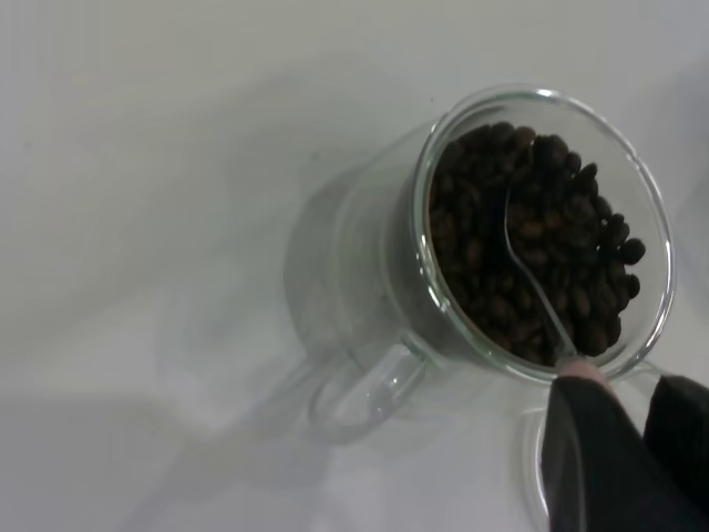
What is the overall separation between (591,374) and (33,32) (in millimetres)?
213

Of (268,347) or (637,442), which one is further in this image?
(268,347)

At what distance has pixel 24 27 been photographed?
9.20 inches

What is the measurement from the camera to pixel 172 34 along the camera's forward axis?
0.831ft

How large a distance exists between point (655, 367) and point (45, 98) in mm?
262

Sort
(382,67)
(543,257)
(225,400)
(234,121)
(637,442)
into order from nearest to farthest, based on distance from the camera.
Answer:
(637,442) → (543,257) → (225,400) → (234,121) → (382,67)

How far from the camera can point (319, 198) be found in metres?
0.259

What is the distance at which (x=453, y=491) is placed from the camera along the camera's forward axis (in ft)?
0.825

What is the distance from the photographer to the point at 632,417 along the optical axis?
0.113m

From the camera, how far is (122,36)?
0.246 metres

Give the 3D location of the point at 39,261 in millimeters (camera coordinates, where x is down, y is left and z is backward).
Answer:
(-4, 103, -218)

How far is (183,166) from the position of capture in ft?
0.796

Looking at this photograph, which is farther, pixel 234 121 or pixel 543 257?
pixel 234 121

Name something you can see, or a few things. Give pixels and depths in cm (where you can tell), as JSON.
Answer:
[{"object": "spoon", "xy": [552, 318], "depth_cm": 19.8}, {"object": "glass cup", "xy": [366, 266]}, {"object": "beans", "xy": [486, 245], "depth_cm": 19.7}]

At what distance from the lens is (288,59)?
0.269 m

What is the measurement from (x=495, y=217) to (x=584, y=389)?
9.0 centimetres

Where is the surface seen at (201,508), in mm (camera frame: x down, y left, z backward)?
(75, 51, -217)

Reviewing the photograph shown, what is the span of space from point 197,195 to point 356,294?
2.66 inches
